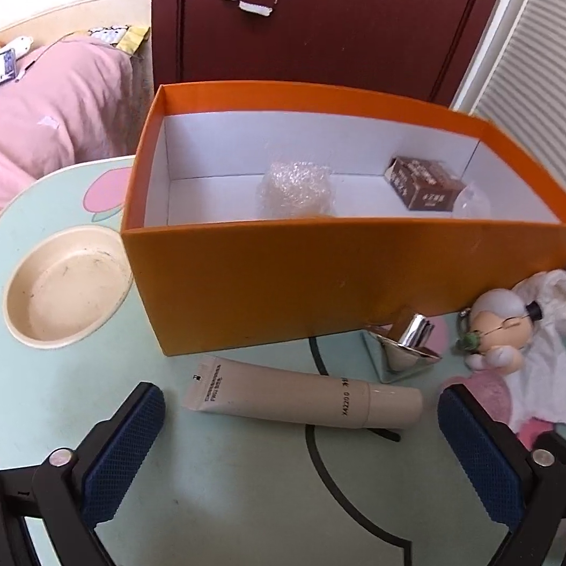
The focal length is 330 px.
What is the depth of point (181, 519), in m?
0.088
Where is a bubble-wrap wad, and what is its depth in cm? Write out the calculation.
Location: (296, 189)
Edge pixels: (258, 190), (332, 187)
Apparent size = √((332 - 258)² + (190 - 187)²) = 74 px
True size ≈ 3.9 cm
Depth = focal length · true size / apparent size = 330 · 3.9 / 74 = 17.4 cm
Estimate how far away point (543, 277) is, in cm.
13.4
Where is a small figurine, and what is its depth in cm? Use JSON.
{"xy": [500, 328], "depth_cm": 12.7}
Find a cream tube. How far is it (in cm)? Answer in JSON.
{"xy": [307, 398], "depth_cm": 10.7}
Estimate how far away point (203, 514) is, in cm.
9.1
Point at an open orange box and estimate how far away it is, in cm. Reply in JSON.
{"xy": [355, 277], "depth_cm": 10.9}
